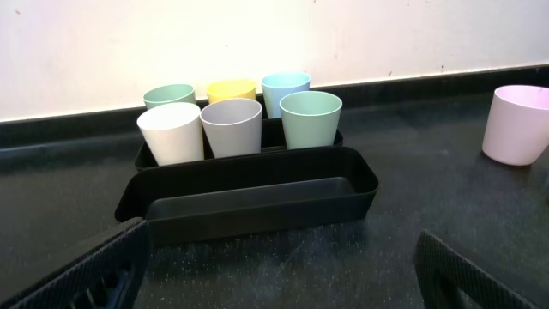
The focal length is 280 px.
The left/right gap between the gripper fingers and the pink cup near (515, 142) measures twenty-eight centimetres right.
I need to move sideways to line up with the black tray near (237, 196), and the move is five centimetres left.
In the left-right direction, the yellow cup near (241, 87) is displaced from the claw by six centimetres left.
The black tray near (237, 196) lies ahead of the gripper tips, along the gripper axis, by twenty-one centimetres.
The pink cup near (515, 142) is at a depth of thirty-three centimetres.
